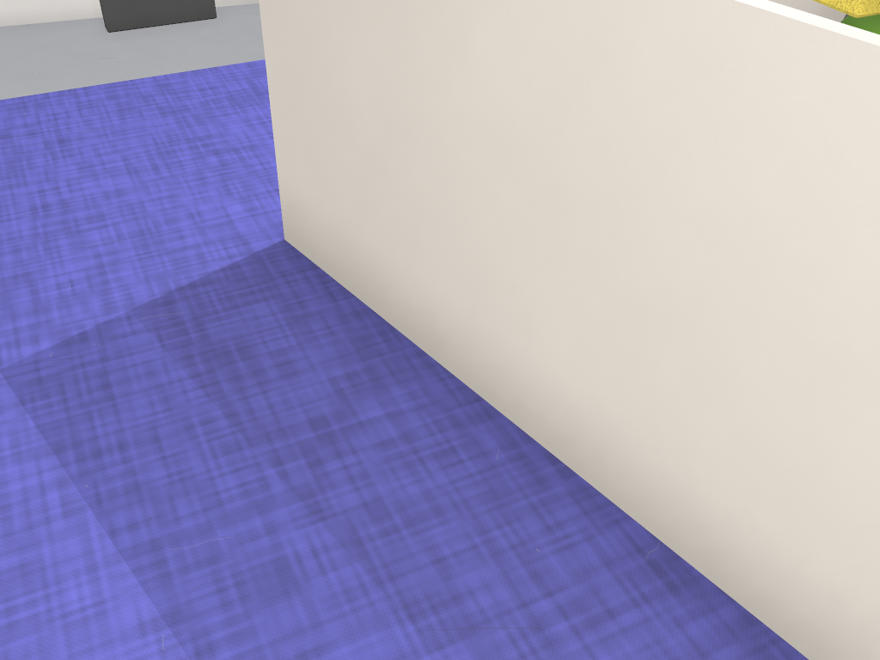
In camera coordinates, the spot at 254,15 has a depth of 2511 millimeters.
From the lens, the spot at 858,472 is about 214 millimeters away.
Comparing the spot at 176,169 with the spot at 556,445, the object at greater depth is the spot at 176,169.
